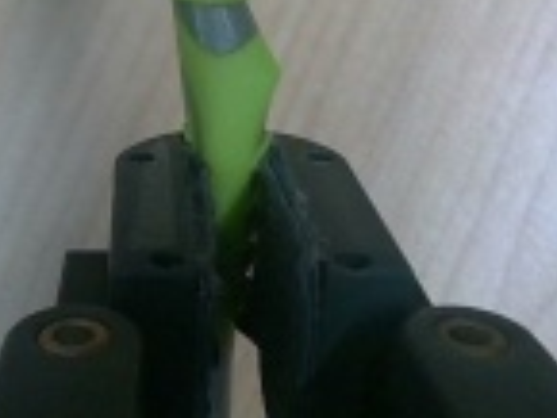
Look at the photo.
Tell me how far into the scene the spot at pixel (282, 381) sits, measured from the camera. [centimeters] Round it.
9 cm
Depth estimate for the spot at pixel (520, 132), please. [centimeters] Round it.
16 cm
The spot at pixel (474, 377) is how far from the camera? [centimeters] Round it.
7 cm
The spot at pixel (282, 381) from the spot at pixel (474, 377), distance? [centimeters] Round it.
2 cm
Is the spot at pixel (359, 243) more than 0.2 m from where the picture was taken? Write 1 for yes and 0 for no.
0
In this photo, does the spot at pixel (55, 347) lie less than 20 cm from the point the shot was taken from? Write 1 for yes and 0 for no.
1
